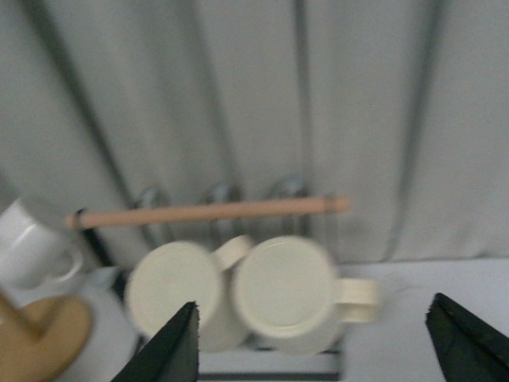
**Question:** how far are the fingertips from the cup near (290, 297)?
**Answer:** roughly 15.6 centimetres

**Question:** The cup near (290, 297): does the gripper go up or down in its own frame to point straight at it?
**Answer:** down

